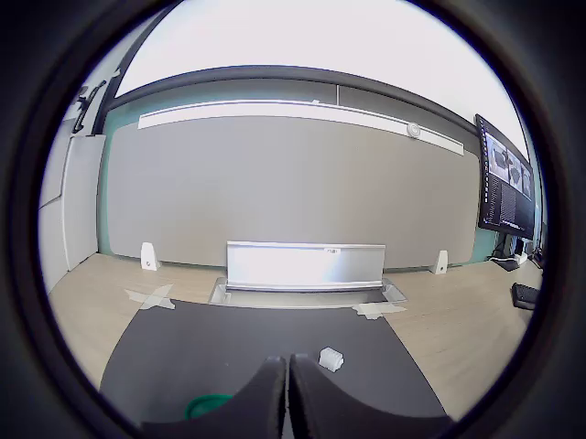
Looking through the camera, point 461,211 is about 51 centimetres away.
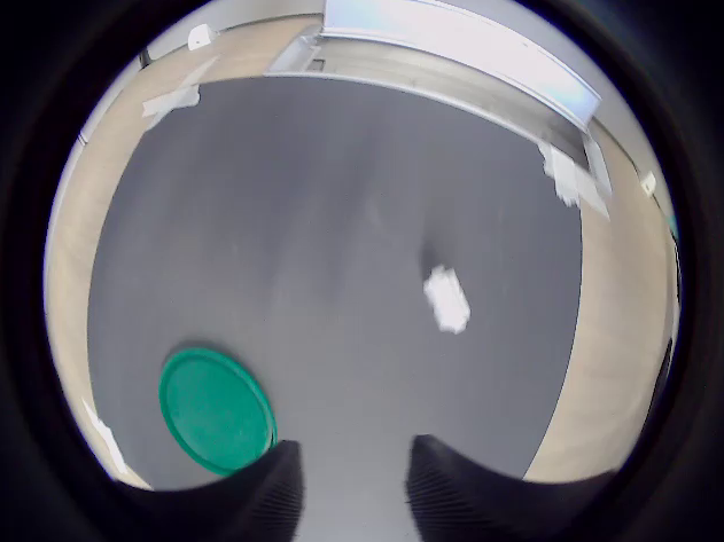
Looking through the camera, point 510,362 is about 17 centimetres away.
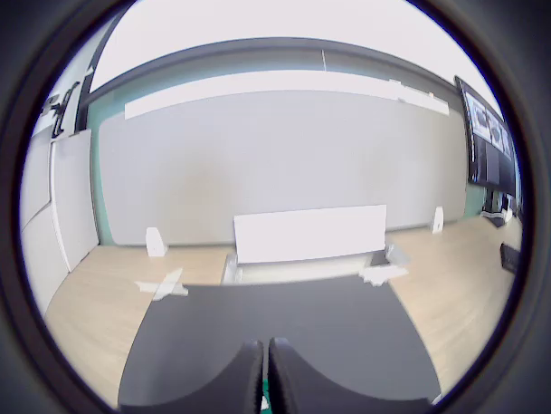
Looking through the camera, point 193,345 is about 26 centimetres away.
